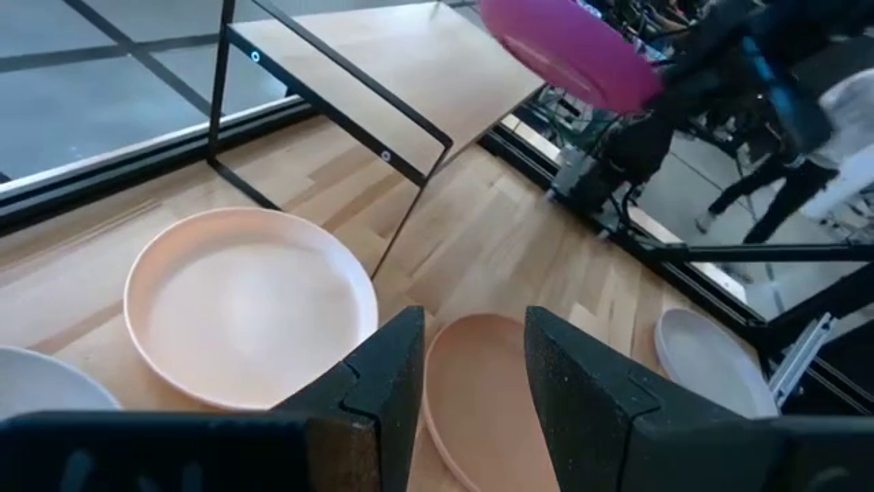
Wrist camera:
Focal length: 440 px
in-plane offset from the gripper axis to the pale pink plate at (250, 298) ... left 0.167 metres / down 0.106 metres
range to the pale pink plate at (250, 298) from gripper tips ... 0.304 metres
